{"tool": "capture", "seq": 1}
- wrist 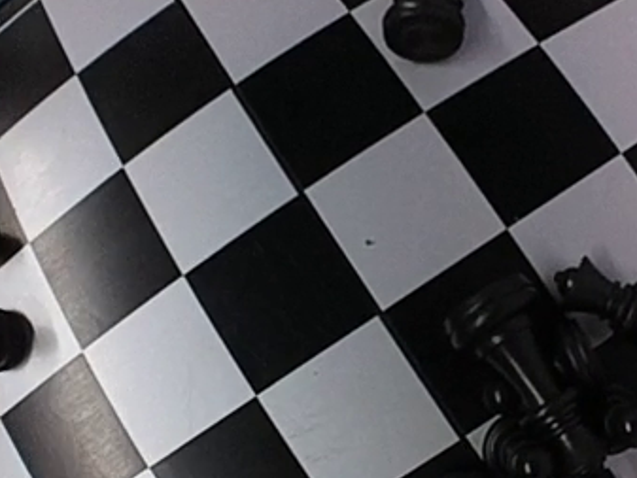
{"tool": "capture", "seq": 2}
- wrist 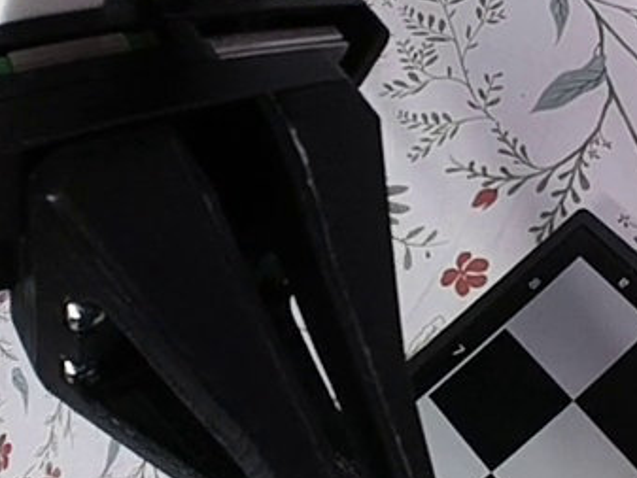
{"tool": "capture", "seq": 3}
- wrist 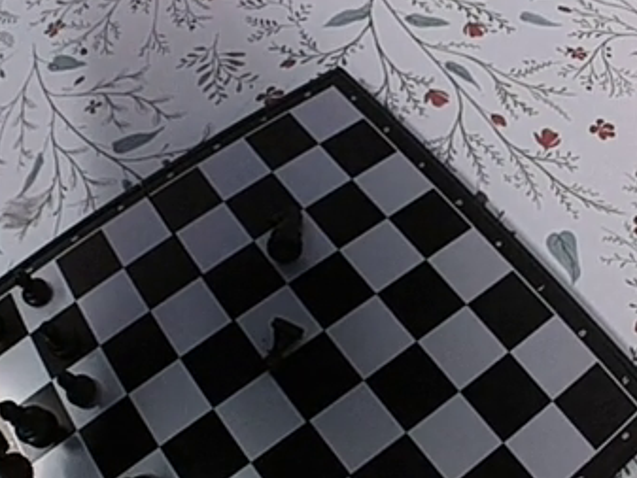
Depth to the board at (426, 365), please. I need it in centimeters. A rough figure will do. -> 29
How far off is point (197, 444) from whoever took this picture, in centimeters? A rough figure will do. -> 28
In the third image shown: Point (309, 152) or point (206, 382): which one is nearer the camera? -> point (206, 382)
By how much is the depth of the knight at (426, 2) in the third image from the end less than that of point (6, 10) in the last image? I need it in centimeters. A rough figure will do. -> 37
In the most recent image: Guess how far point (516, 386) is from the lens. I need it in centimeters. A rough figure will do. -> 28
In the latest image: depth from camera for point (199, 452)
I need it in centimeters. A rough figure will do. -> 28
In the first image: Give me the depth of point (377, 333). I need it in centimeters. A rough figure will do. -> 13
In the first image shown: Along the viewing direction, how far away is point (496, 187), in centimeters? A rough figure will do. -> 13
